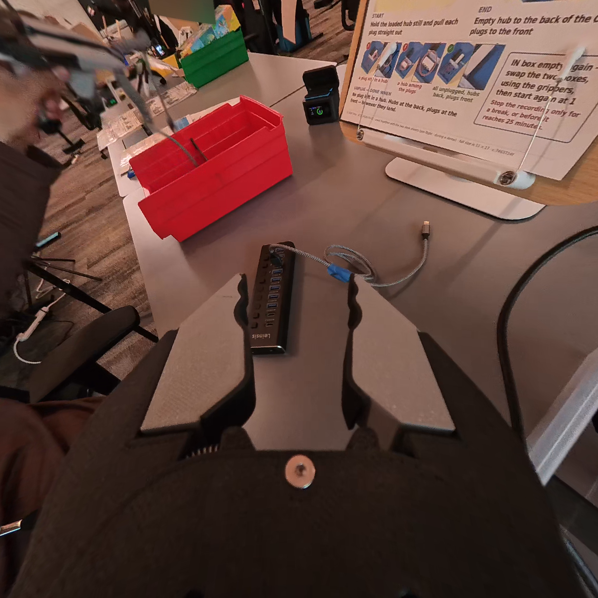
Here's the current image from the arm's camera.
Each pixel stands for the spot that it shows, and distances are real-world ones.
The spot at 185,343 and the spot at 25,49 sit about 18 inches from each other.
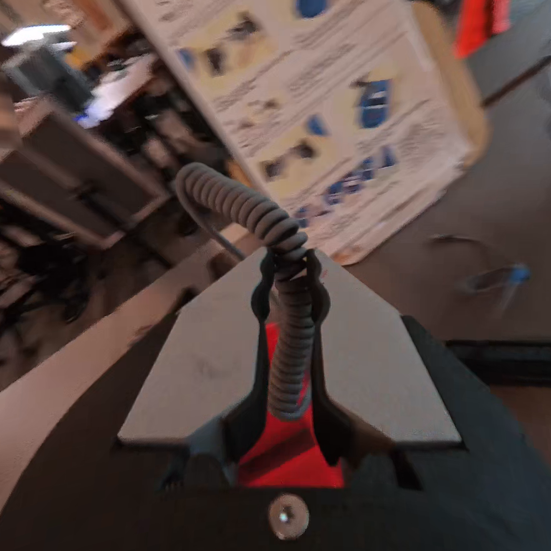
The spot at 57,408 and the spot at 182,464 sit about 34 inches from each other.
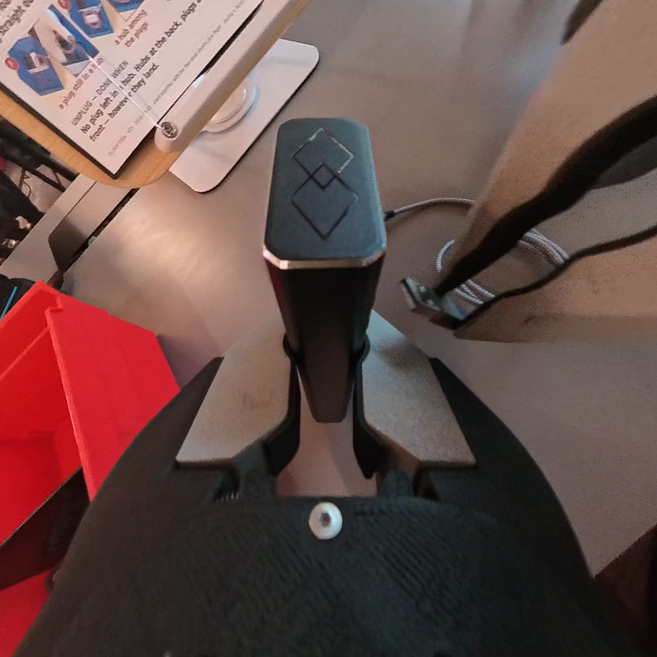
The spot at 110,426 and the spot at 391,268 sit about 9 inches from each other.
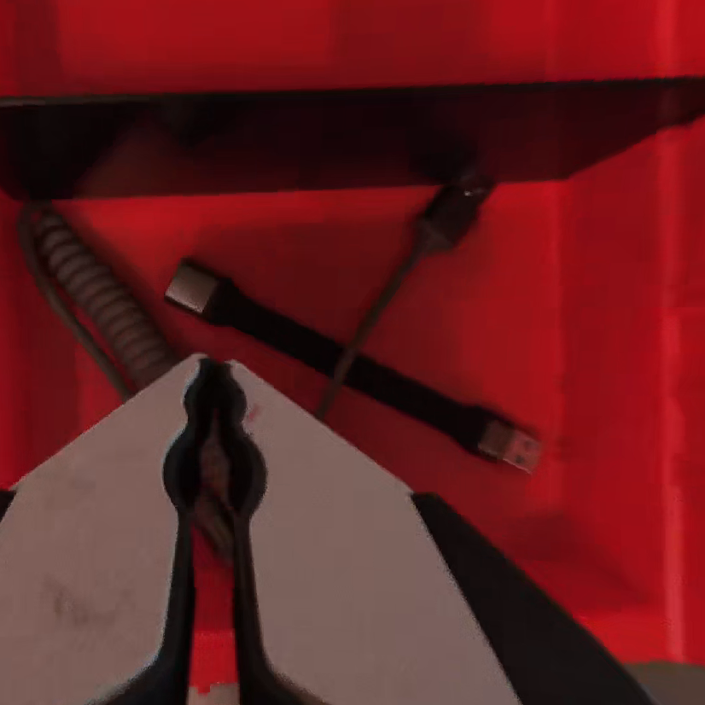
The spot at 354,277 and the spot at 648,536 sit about 5 inches from each other.
